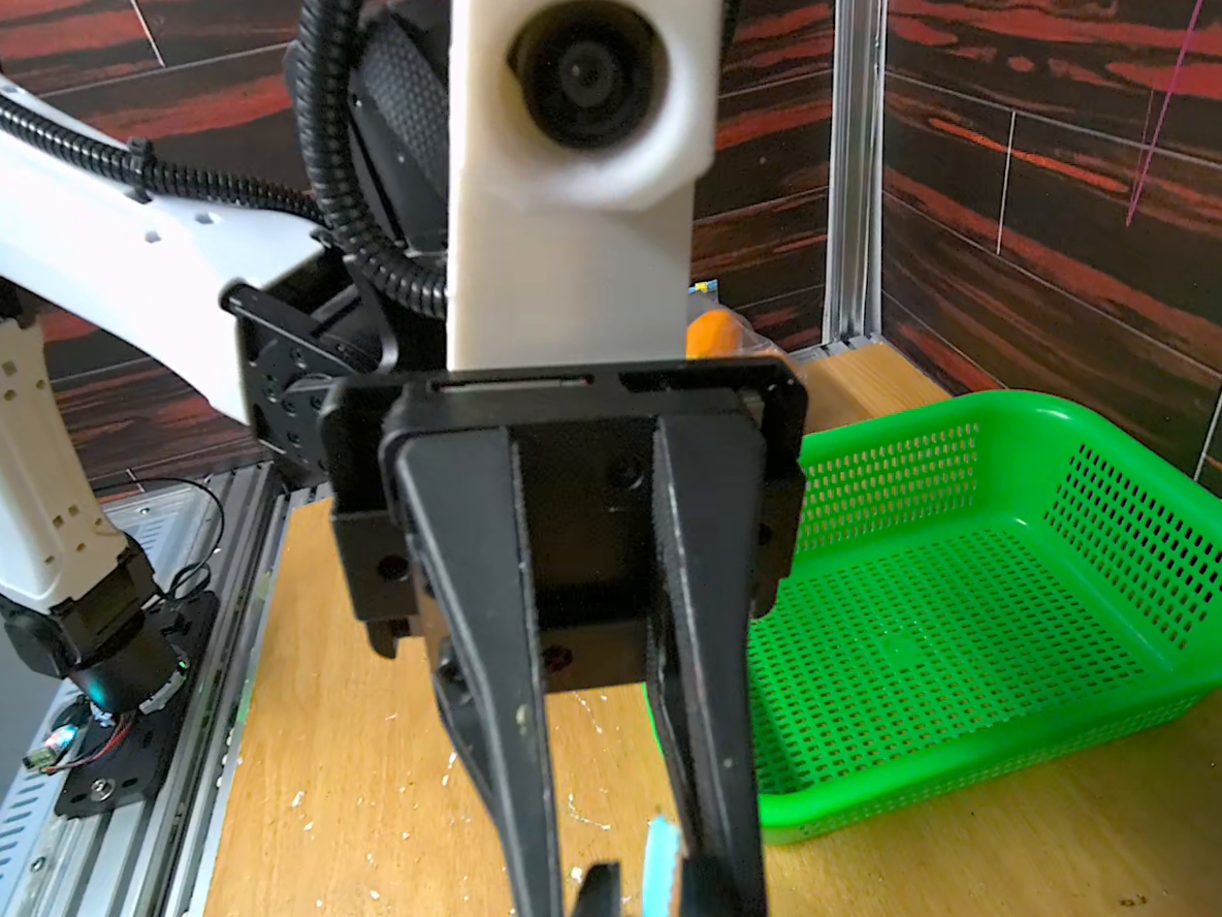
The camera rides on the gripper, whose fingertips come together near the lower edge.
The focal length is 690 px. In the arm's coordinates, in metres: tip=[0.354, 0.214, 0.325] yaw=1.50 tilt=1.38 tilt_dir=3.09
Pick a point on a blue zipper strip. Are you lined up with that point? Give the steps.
Blue zipper strip: pixel (658, 853)
Spot straight below the gripper: below the image
Error right in the image: about 0.004 m
Error up in the image: about 0.003 m
Image right, in the arm's axes = (cos(yaw), sin(yaw)) = (cos(1.50), sin(1.50)) = (0.071, 0.997)
Image up, in the arm's axes = (-sin(yaw), cos(yaw)) = (-0.997, 0.071)
Move = error right * image right + error up * image up = 0.004 * (0.071, 0.997) + 0.003 * (-0.997, 0.071) = (-0.003, 0.004) m
Goal = tip + move = (0.354, 0.214) + (-0.003, 0.004) = (0.351, 0.218) m
Distance to move = sqrt((-0.003)^2 + 0.004^2) = 0.005 m
Lined up (within 0.02 m)? 0.005 < 0.02, so yes
